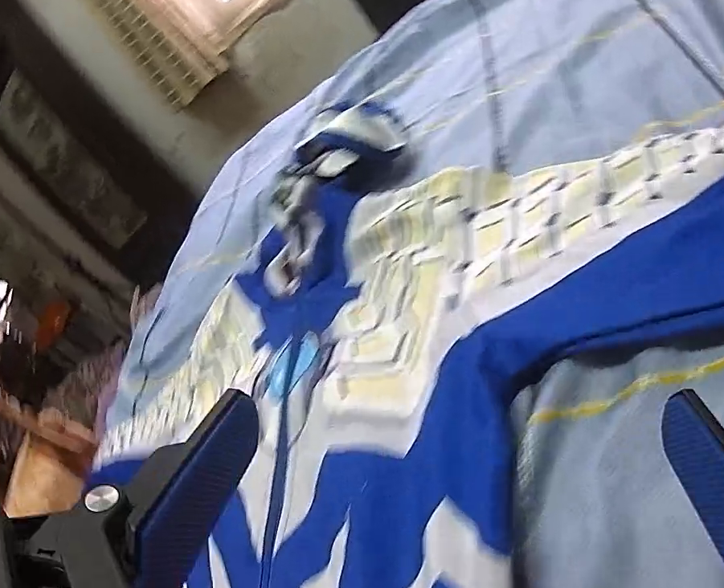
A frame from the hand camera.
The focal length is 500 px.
the spot at pixel (459, 541) depth estimate: 18.8cm.
the spot at pixel (463, 384) vs the spot at pixel (669, 504) nearer: The spot at pixel (669, 504).
the spot at pixel (83, 354) depth value: 288.8cm.
the spot at pixel (470, 188) observed depth: 33.1cm.
depth at the spot at pixel (561, 128): 32.4cm.
depth of the spot at pixel (486, 198): 32.4cm.
